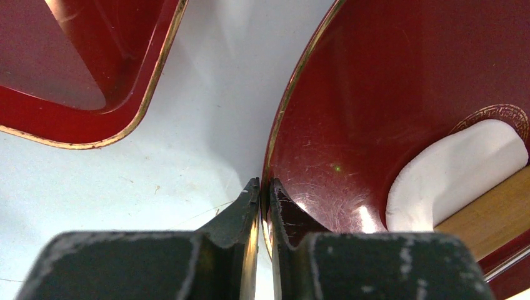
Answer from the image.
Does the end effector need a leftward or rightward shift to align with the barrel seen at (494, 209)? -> right
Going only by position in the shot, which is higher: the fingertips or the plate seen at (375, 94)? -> the plate seen at (375, 94)
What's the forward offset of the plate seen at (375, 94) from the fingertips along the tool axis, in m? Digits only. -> 0.031
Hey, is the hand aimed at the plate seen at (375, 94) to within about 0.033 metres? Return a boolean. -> false
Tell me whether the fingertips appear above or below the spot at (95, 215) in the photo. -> above
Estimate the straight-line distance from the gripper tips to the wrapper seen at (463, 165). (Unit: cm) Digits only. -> 13.2
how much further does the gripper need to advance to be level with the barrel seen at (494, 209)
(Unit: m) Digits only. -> 0.006
